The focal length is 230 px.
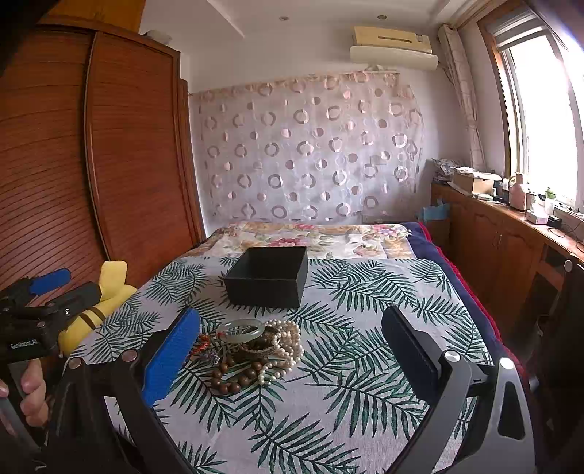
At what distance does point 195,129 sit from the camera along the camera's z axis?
2.066m

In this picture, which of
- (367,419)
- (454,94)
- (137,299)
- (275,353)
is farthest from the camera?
(454,94)

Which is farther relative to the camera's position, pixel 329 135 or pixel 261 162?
pixel 261 162

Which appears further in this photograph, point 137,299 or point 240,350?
point 137,299

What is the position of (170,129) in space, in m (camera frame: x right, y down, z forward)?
(-0.758, -0.731, 1.128)

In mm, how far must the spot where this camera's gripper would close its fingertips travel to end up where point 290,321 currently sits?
207

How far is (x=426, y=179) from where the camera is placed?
1.887 metres

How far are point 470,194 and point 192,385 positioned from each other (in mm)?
1865

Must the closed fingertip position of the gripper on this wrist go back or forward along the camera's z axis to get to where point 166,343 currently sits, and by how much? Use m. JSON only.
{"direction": "back", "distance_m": 0.054}

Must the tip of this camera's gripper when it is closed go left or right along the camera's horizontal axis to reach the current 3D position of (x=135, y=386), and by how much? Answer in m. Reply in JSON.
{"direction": "left", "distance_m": 0.051}

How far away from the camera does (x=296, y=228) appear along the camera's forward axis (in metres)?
1.560

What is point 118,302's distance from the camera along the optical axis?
56.5cm

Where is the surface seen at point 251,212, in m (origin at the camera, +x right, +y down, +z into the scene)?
(-0.419, -0.355, 2.344)

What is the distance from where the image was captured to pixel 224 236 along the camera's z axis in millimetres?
1430

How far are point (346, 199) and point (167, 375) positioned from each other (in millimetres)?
2207

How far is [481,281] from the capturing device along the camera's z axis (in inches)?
43.82

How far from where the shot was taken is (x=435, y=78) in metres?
1.435

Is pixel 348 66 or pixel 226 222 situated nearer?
pixel 348 66

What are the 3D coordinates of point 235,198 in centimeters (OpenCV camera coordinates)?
(-58.8, -50.8, 231.1)

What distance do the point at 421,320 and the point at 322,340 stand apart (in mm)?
159

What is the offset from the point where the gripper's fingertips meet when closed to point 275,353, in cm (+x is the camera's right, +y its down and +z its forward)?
(-2.0, 9.8, 12.9)

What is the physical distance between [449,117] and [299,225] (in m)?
1.934

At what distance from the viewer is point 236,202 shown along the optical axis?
2330mm

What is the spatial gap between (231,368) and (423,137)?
2357 millimetres

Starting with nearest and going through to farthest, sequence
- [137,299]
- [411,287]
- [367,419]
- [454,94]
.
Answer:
[367,419] < [411,287] < [137,299] < [454,94]

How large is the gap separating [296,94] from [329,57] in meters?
0.541

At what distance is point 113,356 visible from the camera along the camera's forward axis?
254mm
